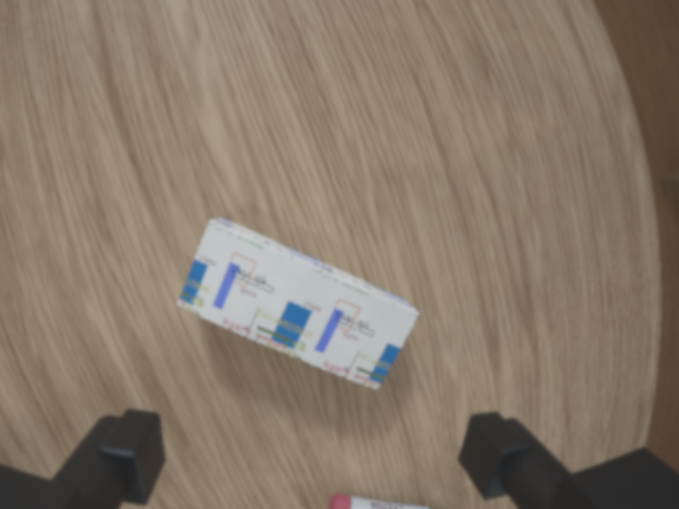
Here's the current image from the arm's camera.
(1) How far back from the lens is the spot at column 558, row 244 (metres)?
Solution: 0.228 m
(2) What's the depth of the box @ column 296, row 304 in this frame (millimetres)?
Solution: 179 mm
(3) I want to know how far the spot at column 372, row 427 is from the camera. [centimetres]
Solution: 22.9 cm
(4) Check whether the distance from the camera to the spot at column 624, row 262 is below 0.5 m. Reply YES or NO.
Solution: YES
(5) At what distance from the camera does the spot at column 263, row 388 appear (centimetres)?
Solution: 21.7 cm
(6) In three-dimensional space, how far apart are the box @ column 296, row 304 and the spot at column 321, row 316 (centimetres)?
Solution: 1.4 cm
